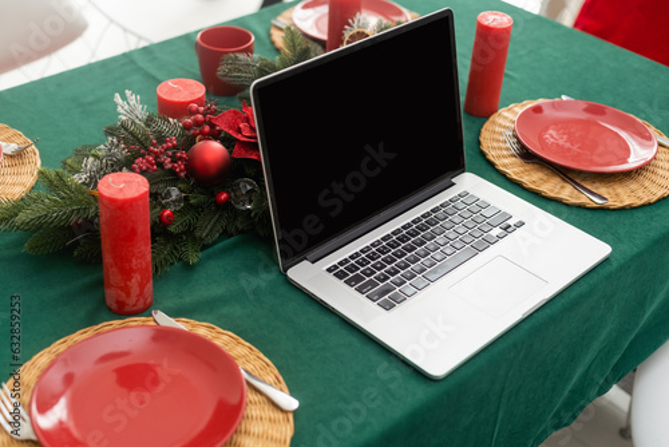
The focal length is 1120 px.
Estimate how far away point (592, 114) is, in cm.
169.1
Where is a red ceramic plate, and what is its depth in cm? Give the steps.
Pixel: (586, 135)
Edge pixels: (515, 122), (656, 150)
Size in pixels = sqrt((656 - 515)^2 + (150 - 122)^2) = 144 px
Physical size ≈ 20.9 cm
Depth = focal length * physical size / size in pixels = 1120 * 20.9 / 144 = 162.6 cm
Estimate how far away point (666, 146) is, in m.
1.647
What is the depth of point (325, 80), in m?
1.343
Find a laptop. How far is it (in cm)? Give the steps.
Pixel: (403, 201)
Edge pixels: (301, 64), (499, 335)
Size in pixels = sqrt((499 - 301)^2 + (335 - 64)^2) = 336 px
Physical size ≈ 41.3 cm
Depth = focal length * physical size / size in pixels = 1120 * 41.3 / 336 = 137.7 cm
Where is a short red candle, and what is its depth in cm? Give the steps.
Pixel: (126, 242)
Edge pixels: (122, 173), (130, 313)
Size in pixels = sqrt((130 - 122)^2 + (313 - 173)^2) = 140 px
Physical size ≈ 15.4 cm
Depth = focal length * physical size / size in pixels = 1120 * 15.4 / 140 = 123.2 cm
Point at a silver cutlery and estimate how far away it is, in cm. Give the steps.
Pixel: (246, 375)
Edge pixels: (153, 311), (296, 408)
Size in pixels = sqrt((296 - 153)^2 + (408 - 311)^2) = 173 px
Physical size ≈ 18.3 cm
Depth = focal length * physical size / size in pixels = 1120 * 18.3 / 173 = 118.5 cm
